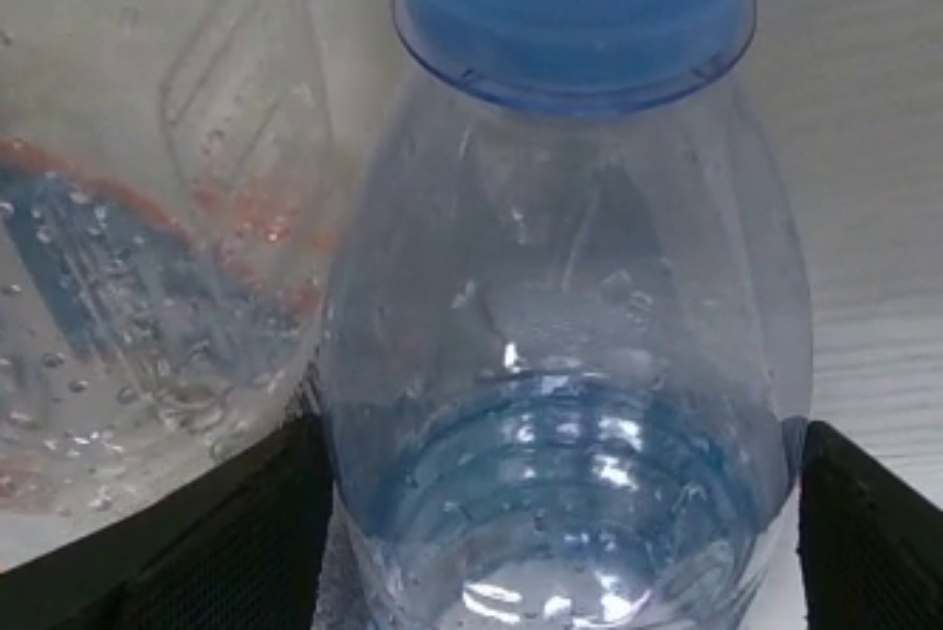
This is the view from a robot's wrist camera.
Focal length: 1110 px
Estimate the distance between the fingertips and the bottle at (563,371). 1.9 cm
